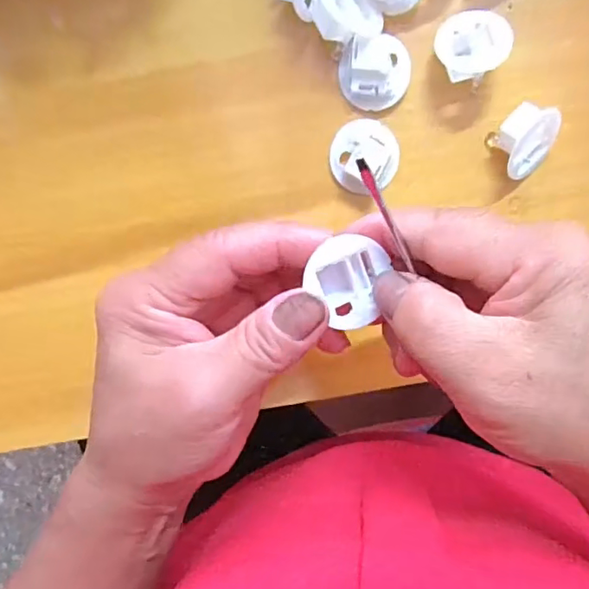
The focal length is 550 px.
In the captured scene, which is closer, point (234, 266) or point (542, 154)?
point (234, 266)

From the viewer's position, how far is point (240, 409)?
19.4 centimetres

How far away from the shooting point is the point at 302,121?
0.948 ft

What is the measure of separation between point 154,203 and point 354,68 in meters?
0.123

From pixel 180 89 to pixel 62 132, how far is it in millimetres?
66

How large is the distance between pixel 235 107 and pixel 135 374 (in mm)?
160

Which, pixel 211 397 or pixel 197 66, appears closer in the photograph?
pixel 211 397

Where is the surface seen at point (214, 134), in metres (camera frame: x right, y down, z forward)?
(-0.038, -0.078, 0.299)

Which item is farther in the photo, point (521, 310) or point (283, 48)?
point (283, 48)

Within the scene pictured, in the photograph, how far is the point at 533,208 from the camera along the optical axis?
0.909 feet

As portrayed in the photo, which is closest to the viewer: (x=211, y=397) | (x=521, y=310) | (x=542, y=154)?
(x=521, y=310)

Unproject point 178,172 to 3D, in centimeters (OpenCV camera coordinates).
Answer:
(-5.8, -6.0, 30.5)

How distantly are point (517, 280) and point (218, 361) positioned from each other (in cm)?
10.0

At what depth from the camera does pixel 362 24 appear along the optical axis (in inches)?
10.47

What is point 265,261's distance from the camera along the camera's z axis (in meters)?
0.196

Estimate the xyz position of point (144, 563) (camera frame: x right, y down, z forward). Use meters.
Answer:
(-0.065, 0.118, 0.235)

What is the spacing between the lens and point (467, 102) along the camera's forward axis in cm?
27.6

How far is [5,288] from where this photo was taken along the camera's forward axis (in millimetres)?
314

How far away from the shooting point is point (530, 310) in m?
0.160

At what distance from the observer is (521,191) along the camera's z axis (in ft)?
0.905

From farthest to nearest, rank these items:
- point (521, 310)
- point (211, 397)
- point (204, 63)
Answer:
point (204, 63) > point (211, 397) > point (521, 310)

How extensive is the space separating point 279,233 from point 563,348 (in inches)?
3.93

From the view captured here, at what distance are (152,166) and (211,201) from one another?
0.114 feet
